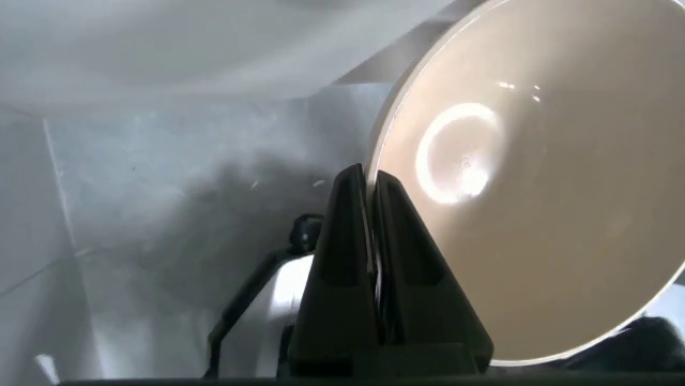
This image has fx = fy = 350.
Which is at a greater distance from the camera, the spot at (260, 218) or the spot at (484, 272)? the spot at (260, 218)
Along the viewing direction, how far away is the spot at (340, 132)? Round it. ~74 cm
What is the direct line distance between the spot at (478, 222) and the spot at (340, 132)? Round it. ~57 cm
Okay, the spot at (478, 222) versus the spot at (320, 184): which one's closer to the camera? the spot at (478, 222)
